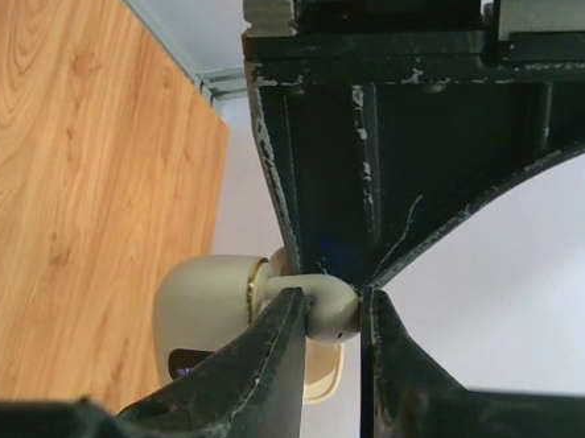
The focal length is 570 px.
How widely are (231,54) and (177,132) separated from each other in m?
0.16

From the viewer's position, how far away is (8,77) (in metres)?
0.48

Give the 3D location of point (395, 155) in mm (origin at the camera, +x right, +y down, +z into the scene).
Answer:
(24, -15, 131)

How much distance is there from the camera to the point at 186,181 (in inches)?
28.26

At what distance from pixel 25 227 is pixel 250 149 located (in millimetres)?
377

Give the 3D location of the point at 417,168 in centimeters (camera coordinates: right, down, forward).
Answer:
(3.0, -1.2, 13.2)

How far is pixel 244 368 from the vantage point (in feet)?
0.31

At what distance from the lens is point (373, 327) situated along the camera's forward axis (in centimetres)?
11.1

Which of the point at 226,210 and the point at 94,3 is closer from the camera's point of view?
the point at 94,3

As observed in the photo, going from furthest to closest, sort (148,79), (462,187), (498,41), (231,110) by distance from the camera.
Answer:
(231,110)
(148,79)
(462,187)
(498,41)

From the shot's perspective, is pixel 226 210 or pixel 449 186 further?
pixel 226 210

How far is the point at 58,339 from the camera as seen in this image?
50.3cm

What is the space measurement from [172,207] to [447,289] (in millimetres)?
333

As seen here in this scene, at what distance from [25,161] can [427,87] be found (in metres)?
0.45

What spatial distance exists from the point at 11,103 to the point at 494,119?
45.4 cm

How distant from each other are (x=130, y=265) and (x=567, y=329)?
0.46 metres

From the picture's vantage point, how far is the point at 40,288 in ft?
1.61

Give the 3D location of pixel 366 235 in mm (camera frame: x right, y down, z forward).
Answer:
(19, 4, 144)

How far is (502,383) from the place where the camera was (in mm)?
566

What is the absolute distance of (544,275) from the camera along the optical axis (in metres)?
0.59

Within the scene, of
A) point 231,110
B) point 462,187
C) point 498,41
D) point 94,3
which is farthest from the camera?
point 231,110

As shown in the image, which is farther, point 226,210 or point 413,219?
point 226,210

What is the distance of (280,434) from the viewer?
107 millimetres
